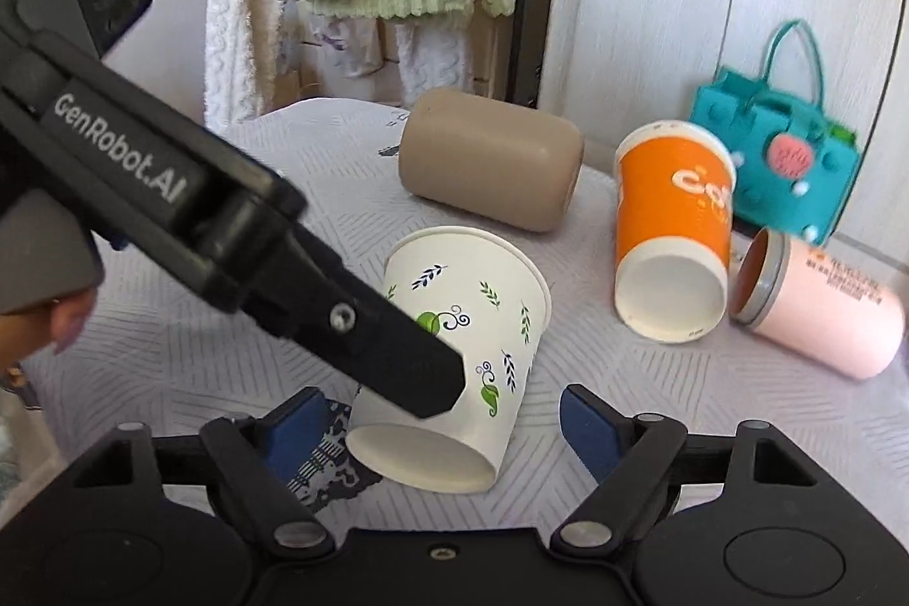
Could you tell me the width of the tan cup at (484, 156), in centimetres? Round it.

7 cm

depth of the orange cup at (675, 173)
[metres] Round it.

0.24 m

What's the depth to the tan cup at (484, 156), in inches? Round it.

11 in

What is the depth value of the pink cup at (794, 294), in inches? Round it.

8 in

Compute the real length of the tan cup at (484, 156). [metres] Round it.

0.11 m

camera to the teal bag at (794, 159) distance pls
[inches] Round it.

22 in

